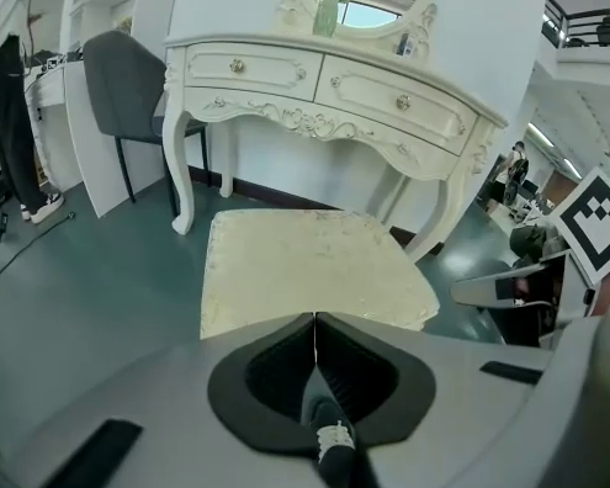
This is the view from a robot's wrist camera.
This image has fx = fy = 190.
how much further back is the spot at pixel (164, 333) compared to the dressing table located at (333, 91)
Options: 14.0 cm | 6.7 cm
14.0 cm
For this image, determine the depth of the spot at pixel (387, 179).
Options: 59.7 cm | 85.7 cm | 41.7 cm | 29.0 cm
85.7 cm
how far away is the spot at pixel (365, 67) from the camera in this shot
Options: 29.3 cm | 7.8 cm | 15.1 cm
29.3 cm
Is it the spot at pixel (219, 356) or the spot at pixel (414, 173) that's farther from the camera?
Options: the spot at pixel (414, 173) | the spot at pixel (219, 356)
the spot at pixel (414, 173)
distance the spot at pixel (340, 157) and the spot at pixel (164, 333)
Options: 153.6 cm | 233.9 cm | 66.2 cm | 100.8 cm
100.8 cm
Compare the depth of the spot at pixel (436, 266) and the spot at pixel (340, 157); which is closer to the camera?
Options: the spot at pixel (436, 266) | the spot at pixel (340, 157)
the spot at pixel (340, 157)
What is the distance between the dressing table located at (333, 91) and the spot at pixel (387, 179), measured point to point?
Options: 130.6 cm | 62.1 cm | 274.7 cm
62.1 cm
